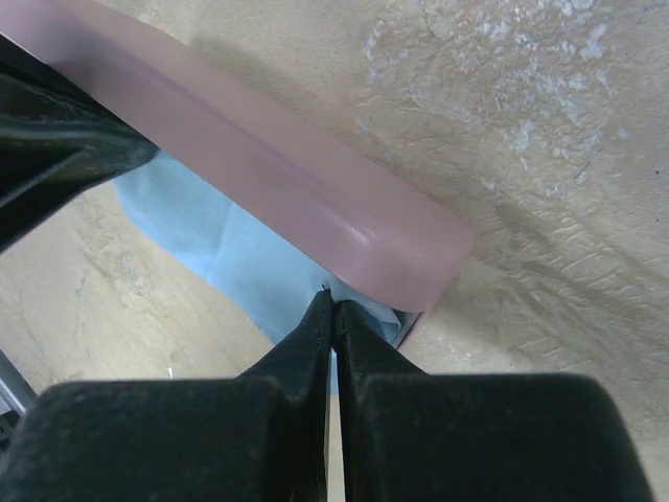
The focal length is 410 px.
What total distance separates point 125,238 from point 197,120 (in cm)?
15.9

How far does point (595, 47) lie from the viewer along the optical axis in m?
0.122

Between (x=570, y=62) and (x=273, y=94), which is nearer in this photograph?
(x=570, y=62)

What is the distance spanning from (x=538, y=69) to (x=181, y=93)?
10.9 centimetres

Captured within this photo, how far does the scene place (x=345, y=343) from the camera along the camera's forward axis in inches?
3.97

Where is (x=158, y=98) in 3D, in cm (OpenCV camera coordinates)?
(-4.9, -4.3, 11.0)

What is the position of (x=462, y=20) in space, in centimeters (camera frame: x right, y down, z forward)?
(4.1, -7.9, 13.6)

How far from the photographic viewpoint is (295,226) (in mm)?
104

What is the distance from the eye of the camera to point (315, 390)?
0.238 feet

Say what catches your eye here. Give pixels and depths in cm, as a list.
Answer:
- cloth (230,261): 17.4 cm

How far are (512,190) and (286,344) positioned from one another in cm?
9.3

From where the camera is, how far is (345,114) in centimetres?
16.2

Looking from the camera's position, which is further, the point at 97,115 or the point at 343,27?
the point at 343,27

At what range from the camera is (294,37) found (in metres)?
0.165

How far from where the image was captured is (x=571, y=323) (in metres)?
0.141

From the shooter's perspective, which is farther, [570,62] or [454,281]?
[454,281]

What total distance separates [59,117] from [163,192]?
6.9 cm

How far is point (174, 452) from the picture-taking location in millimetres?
32
